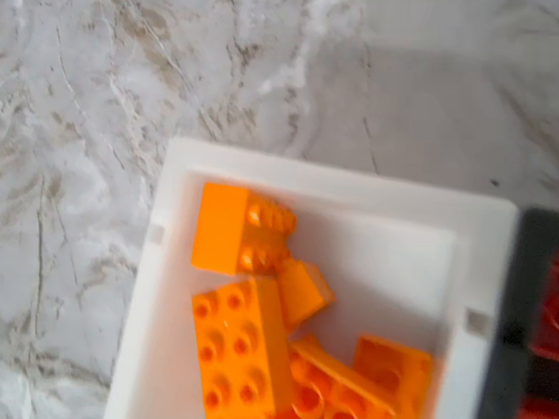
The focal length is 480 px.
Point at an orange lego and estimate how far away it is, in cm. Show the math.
Pixel: (238, 321)
Endpoints: (202, 378), (289, 367)
Span in pixels = √((289 − 202)² + (378 − 367)²) = 88 px
Actual span ≈ 3.5 cm
Depth = focal length × actual span / span in pixels = 480 × 3.5 / 88 = 19.1 cm
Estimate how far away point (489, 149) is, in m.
0.21
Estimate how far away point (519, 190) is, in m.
0.21
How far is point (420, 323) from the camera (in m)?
0.22
